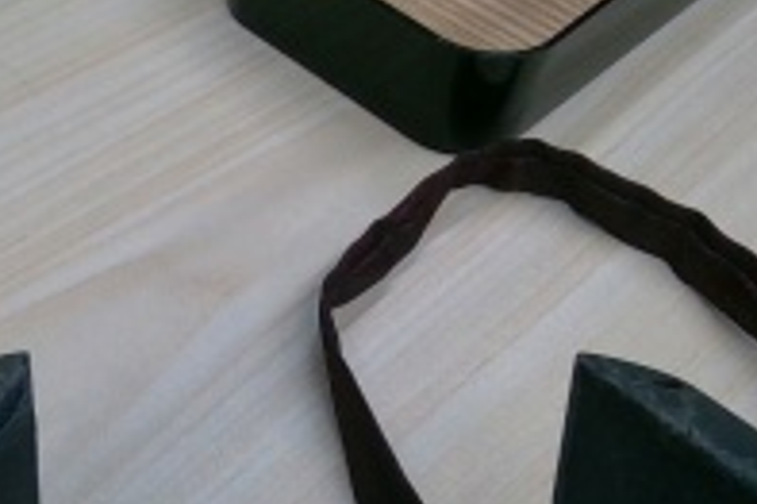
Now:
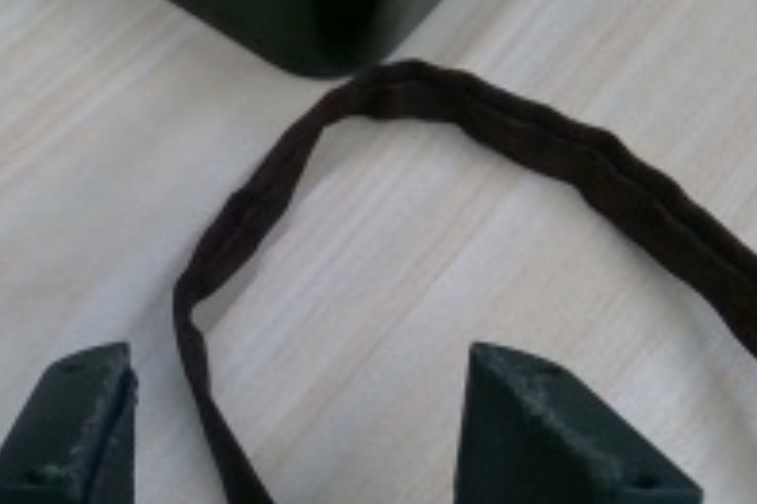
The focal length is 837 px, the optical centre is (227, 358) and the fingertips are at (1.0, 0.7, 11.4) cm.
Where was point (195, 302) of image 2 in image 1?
[333, 306]
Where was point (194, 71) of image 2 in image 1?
[342, 136]
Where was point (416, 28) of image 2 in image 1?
[537, 123]
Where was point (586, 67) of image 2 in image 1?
[679, 172]
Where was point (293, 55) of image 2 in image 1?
[428, 132]
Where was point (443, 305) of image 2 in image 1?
[546, 339]
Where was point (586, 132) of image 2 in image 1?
[680, 212]
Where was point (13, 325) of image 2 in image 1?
[174, 305]
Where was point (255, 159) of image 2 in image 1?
[394, 200]
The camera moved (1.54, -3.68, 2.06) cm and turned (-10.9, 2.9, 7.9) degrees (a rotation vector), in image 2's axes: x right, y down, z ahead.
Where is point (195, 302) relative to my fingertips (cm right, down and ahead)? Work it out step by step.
In image 1: (333, 306)
Lens distortion: small
Without the rotation = (333, 306) rotated by (10.9, -2.9, -7.9) degrees = (273, 132)
Parallax in y = 132 − 302 = -170 px
Pixels from centre = 132 − 358 = -226 px
Depth = (focal length × move down − pixels from centre × move ahead) / parallax = (837 × (-3.68) − (-226) × 2.06) / (-170) = (-3080.16 − (-465.56)) / (-170) = -2614.6 / (-170) = 15.4 cm
Right of the camera = (x − centre x) × depth / focal length = (195 − 227) × 15.4 / 837 = -0.6 cm
Down from the camera = (y − centre y) × depth / focal length = (302 − 358) × 15.4 / 837 = -1.0 cm
Offset = (right, down, depth) − fingertips = (-0.6, -1.0, 15.4) − (1.0, 0.7, 11.4) = (-1.6, -1.7, 4.0) cm
Would the fingertips close on that exact spot? no
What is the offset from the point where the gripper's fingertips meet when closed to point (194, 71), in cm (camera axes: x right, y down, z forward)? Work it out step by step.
In image 1: (342, 136)
Lens distortion: small
Without the rotation = (342, 136) rotated by (10.9, -2.9, -7.9) degrees = (261, -56)
Parallax in y = -56 − 71 = -127 px
Pixels from centre = -56 − 358 = -414 px
Depth = (focal length × move down − pixels from centre × move ahead) / parallax = (837 × (-3.68) − (-414) × 2.06) / (-127) = (-3080.16 − (-852.84)) / (-127) = -2227.32 / (-127) = 17.5 cm
Right of the camera = (x − centre x) × depth / focal length = (194 − 227) × 17.5 / 837 = -0.7 cm
Down from the camera = (y − centre y) × depth / focal length = (71 − 358) × 17.5 / 837 = -6.0 cm
Offset = (right, down, depth) − fingertips = (-0.7, -6.0, 17.5) − (1.0, 0.7, 11.4) = (-1.7, -6.7, 6.1) cm
Would the fingertips close on that exact spot? no
